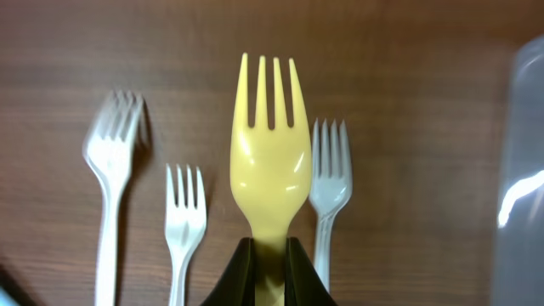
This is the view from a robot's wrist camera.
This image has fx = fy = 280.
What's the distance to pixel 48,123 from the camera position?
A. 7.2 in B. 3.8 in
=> A. 7.2 in
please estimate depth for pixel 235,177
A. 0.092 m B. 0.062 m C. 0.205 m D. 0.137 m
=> A. 0.092 m
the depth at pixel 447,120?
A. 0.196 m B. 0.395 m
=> A. 0.196 m
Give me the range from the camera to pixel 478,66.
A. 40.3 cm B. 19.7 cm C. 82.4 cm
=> B. 19.7 cm
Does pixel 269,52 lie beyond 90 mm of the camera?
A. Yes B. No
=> A. Yes
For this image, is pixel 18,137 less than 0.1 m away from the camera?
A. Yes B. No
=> B. No
